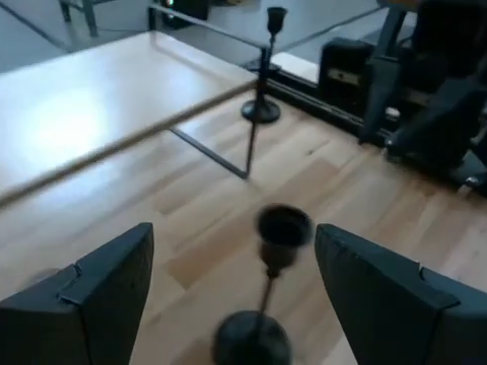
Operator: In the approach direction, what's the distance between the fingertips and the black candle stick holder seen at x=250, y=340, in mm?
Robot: 129
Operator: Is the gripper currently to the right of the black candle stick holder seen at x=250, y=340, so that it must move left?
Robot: no
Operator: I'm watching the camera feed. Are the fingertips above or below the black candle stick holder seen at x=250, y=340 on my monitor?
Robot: above
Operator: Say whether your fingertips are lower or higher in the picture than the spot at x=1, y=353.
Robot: higher
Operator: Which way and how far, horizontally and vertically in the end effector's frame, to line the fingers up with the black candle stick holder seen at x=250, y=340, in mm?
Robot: 30 to the right, 173 down
